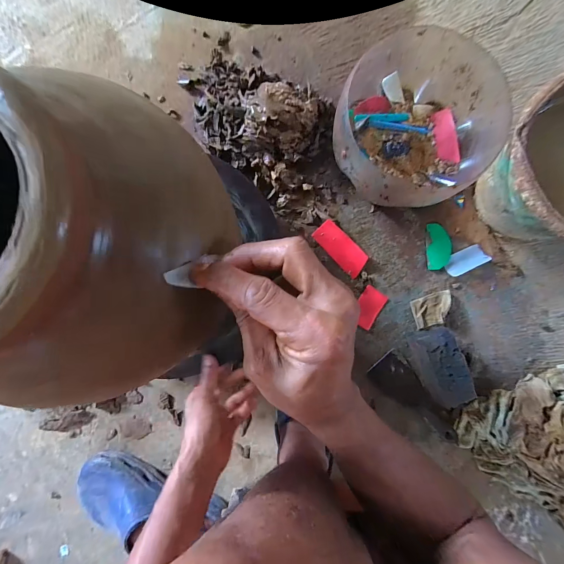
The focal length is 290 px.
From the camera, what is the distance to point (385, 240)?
0.537 metres

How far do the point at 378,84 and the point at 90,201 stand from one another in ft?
1.779

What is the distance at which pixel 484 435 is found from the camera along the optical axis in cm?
50.4

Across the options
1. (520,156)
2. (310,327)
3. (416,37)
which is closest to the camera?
(310,327)

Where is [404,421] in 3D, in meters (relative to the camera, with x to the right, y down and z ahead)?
(0.221, 0.252, 0.525)

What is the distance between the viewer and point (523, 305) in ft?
1.763

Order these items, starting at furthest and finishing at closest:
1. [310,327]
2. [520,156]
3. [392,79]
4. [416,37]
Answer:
[392,79]
[416,37]
[520,156]
[310,327]

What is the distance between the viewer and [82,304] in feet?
0.501

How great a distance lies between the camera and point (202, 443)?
1.168ft

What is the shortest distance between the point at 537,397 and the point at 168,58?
88.2 centimetres

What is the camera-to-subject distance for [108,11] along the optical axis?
52.7 cm

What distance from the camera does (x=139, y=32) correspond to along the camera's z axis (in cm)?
52.7

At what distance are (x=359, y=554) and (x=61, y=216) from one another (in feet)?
0.848

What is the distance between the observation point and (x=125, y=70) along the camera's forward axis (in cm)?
52.8

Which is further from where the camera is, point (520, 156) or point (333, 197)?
point (333, 197)

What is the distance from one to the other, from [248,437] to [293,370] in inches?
16.87

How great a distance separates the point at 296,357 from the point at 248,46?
0.606m

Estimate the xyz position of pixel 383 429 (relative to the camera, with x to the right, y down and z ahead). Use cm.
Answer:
(8.9, 12.9, 25.3)

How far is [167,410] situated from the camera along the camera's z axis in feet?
1.706

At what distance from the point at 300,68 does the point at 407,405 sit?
0.647 metres

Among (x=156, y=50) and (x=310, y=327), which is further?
(x=156, y=50)

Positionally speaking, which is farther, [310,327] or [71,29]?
[71,29]

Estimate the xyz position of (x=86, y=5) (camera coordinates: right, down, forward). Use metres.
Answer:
(-0.353, -0.501, 0.525)
